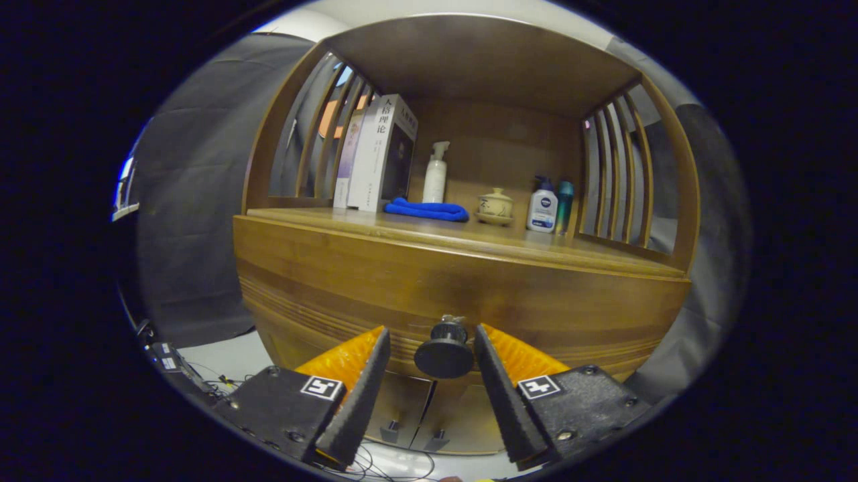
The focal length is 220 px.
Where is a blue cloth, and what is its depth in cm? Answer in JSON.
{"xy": [427, 210], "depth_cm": 35.0}
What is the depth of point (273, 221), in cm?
16.9
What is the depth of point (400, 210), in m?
0.35
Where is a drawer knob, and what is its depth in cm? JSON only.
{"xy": [444, 351], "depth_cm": 10.7}
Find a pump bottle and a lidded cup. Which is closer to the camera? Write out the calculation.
Pump bottle: at (436, 173), depth ≈ 44.4 cm
Lidded cup: at (495, 203), depth ≈ 40.4 cm
Comparison: 40.4 < 44.4
Closer to the camera: lidded cup
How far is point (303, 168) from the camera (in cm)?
28.8
